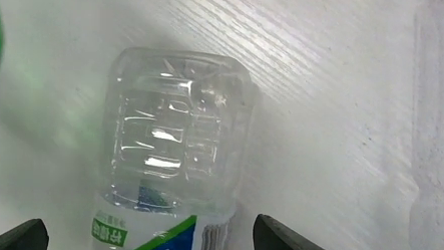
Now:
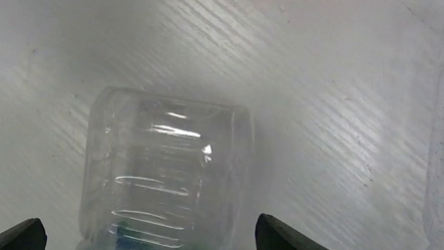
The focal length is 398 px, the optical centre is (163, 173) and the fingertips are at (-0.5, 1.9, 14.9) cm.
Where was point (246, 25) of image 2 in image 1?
[249, 5]
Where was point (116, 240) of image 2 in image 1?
[125, 173]
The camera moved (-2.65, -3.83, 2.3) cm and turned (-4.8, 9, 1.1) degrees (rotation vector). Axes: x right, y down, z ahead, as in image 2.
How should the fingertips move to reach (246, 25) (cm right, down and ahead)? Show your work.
Match in image 1: (249, 5)
Lens distortion: small
With the camera's turn undone = (249, 5) rotated by (4.8, -9, -1.1) degrees = (184, -33)
Disparity in x = 184 − 246 = -62 px
Pixels from centre = 184 − 163 = 21 px
Depth = (focal length × move right − pixels from centre × move ahead) ÷ disparity = (398 × (-2.65) − 21 × 2.3) ÷ (-62) = (-1054.7 − 48.3) ÷ (-62) = -1103 ÷ (-62) = 17.8 cm
Right of the camera = (x − centre x) × depth ÷ focal length = (246 − 163) × 17.8 ÷ 398 = 3.7 cm
Down from the camera = (y − centre y) × depth ÷ focal length = (25 − 173) × 17.8 ÷ 398 = -6.6 cm
Offset = (right, down, depth) − fingertips = (3.7, -6.6, 17.8) − (-0.5, 1.9, 14.9) = (4.2, -8.5, 2.9) cm
Between the fingers? no
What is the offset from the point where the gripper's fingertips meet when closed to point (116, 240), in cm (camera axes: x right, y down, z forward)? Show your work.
Match in image 1: (125, 173)
Lens distortion: small
With the camera's turn undone = (125, 173) rotated by (4.8, -9, -1.1) degrees = (60, 140)
Disparity in y = 140 − 240 = -100 px
Pixels from centre = 140 − 173 = -33 px
Depth = (focal length × move down − pixels from centre × move ahead) ÷ disparity = (398 × (-3.83) − (-33) × 2.3) ÷ (-100) = (-1524.34 − (-75.9)) ÷ (-100) = -1448.44 ÷ (-100) = 14.5 cm
Right of the camera = (x − centre x) × depth ÷ focal length = (116 − 163) × 14.5 ÷ 398 = -1.7 cm
Down from the camera = (y − centre y) × depth ÷ focal length = (240 − 173) × 14.5 ÷ 398 = 2.4 cm
Offset = (right, down, depth) − fingertips = (-1.7, 2.4, 14.5) − (-0.5, 1.9, 14.9) = (-1.2, 0.5, -0.4) cm
Between the fingers? yes
